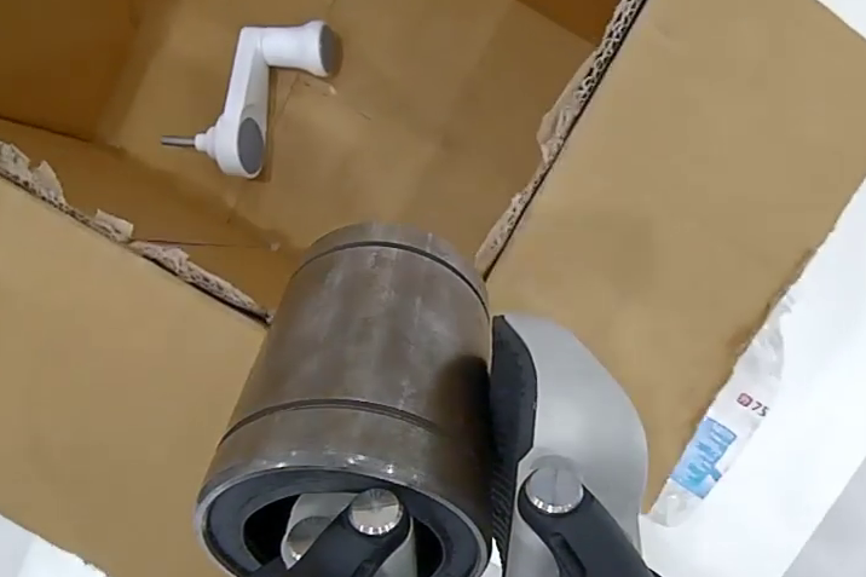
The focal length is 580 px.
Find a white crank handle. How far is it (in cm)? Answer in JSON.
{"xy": [255, 92], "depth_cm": 36.9}
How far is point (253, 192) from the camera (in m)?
0.401
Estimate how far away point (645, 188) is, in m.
0.229
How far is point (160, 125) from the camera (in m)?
0.398
